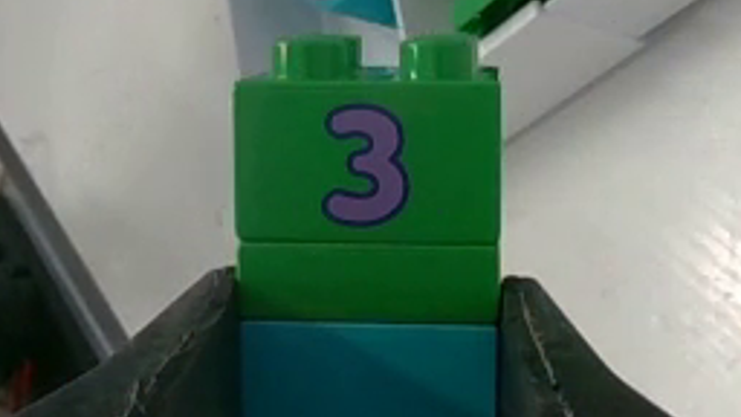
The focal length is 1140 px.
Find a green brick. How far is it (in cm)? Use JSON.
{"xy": [354, 154], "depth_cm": 13.3}
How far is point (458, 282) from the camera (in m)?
0.135
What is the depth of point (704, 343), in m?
0.280
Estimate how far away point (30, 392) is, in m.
0.582
